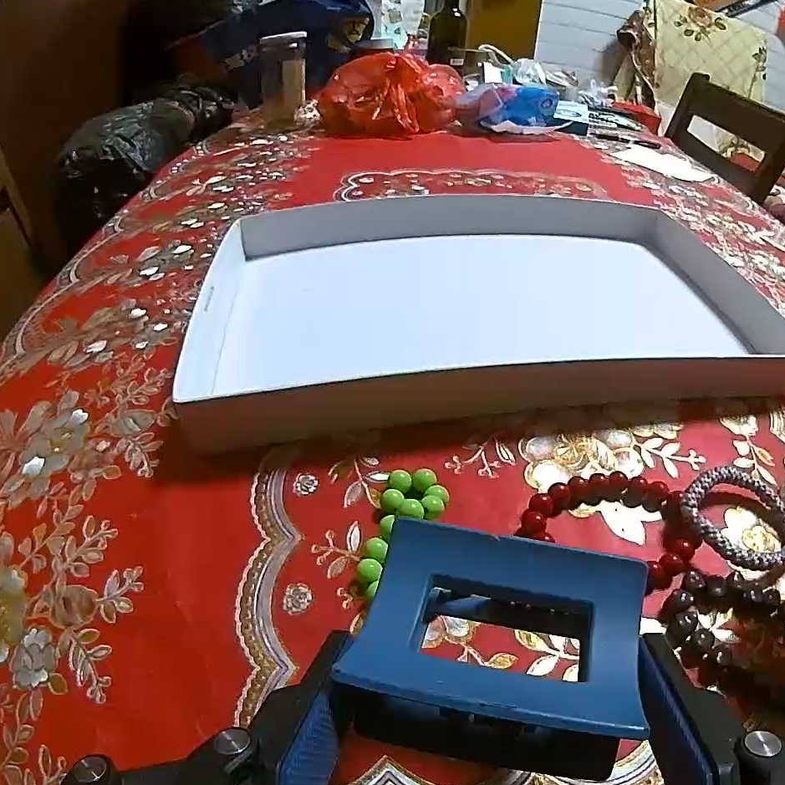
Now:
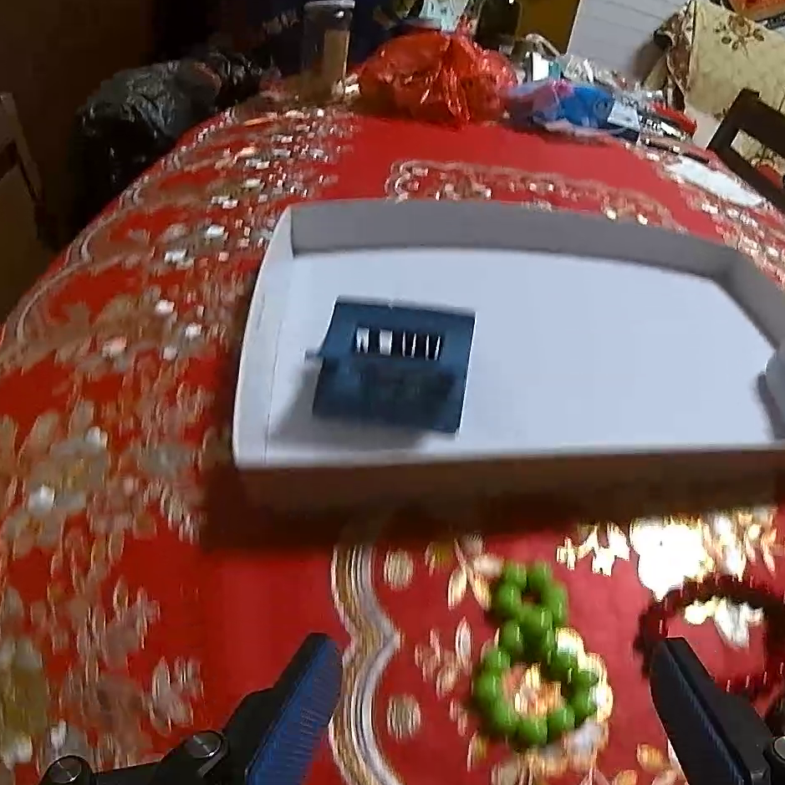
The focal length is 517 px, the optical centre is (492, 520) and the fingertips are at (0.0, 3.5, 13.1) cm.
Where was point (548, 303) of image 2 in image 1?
[467, 273]
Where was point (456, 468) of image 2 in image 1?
[358, 388]
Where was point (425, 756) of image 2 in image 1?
[312, 630]
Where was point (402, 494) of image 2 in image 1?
[315, 424]
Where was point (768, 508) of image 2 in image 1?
[672, 424]
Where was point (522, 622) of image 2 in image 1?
[400, 513]
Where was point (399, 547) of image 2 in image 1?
[308, 467]
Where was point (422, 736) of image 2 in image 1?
[311, 615]
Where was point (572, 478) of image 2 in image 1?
[470, 407]
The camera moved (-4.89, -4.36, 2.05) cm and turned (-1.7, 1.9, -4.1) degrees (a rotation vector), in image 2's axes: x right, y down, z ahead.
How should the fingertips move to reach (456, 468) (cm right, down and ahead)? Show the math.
In image 1: (358, 388)
Lens distortion: small
Without the rotation = (358, 388) rotated by (1.7, -1.9, 4.1) degrees = (349, 360)
Shift in y = 360 - 468 = -108 px
Pixels from centre = 360 - 520 = -160 px
Depth = (focal length * move down - pixels from centre * move ahead) / shift = (517 * (-4.36) - (-160) * 2.05) / (-108) = (-2254.12 - (-328)) / (-108) = -1926.12 / (-108) = 17.8 cm
Right of the camera = (x - centre x) * depth / focal length = (456 - 492) * 17.8 / 517 = -1.2 cm
Down from the camera = (y - centre y) * depth / focal length = (468 - 520) * 17.8 / 517 = -1.8 cm
From the fingertips = (right, down, depth) - fingertips = (-1.2, -1.8, 17.8) - (0.0, 3.5, 13.1) = (-1.2, -5.3, 4.7) cm
Between the fingers? no
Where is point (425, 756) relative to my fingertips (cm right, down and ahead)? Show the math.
In image 1: (312, 630)
Lens distortion: too large to triangulate
Depth by eye ~ 14.6 cm
Right of the camera ~ -2.0 cm
Down from the camera ~ 7.2 cm
From the fingertips = (right, down, depth) - fingertips = (-2.0, 7.2, 14.6) - (0.0, 3.5, 13.1) = (-2.0, 3.7, 1.5) cm
Between the fingers? no
